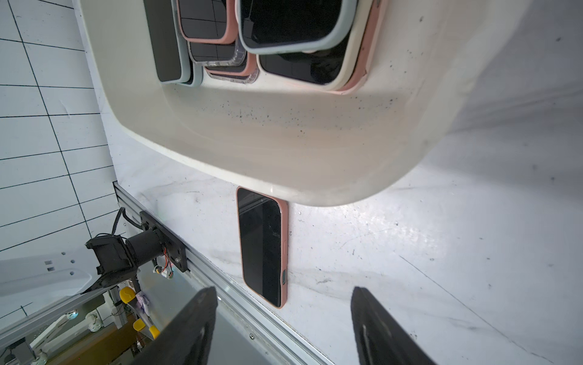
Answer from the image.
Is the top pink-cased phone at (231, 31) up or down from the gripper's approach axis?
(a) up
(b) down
a
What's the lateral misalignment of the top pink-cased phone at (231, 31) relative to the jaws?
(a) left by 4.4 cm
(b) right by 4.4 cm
a
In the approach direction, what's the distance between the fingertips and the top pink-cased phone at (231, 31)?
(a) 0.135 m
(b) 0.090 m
a
